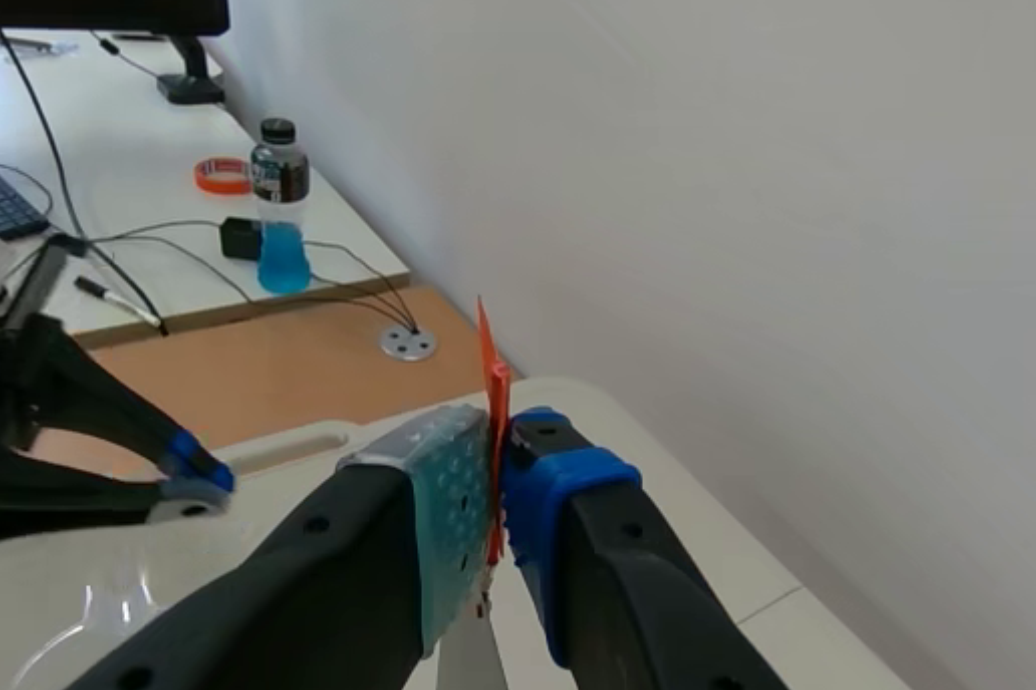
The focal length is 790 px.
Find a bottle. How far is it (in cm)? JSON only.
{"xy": [278, 163], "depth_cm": 93.1}
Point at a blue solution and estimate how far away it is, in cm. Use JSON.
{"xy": [284, 259], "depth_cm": 104.0}
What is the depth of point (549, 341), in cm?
96.1
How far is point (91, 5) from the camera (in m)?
1.144
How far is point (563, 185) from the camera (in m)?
0.857
